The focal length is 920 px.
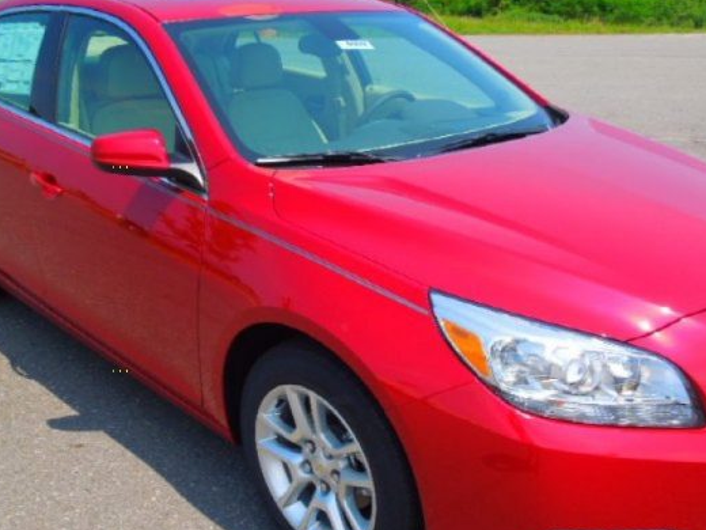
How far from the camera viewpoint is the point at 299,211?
8.68 feet

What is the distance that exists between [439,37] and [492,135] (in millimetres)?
995

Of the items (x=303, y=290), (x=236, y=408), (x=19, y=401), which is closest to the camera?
(x=303, y=290)

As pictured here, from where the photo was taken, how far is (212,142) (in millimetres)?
2955

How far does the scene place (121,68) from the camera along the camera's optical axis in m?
3.49

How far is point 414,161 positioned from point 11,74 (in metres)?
2.11

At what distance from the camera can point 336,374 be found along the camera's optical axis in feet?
8.03

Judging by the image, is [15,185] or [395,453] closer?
[395,453]

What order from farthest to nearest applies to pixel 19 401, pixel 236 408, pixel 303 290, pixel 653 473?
pixel 19 401 → pixel 236 408 → pixel 303 290 → pixel 653 473

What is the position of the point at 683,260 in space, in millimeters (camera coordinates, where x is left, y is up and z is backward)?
(-872, 13, -2402)

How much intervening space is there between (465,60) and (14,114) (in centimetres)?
194

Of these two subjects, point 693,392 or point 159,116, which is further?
point 159,116

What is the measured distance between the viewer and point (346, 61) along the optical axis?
3594 millimetres

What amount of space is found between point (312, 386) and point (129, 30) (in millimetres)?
1683

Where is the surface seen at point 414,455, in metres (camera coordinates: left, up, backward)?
(-0.15, -0.47, -2.27)

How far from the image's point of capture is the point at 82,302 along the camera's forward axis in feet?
11.9

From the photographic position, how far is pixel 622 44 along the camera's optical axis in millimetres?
25227

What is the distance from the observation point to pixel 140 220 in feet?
10.2

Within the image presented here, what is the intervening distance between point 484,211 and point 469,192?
0.51 ft

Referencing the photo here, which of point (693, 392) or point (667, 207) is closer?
point (693, 392)

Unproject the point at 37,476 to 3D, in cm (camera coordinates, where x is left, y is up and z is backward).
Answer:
(112, -75, -329)

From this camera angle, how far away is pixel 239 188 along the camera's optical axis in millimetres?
2804

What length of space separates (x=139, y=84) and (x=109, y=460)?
137 centimetres
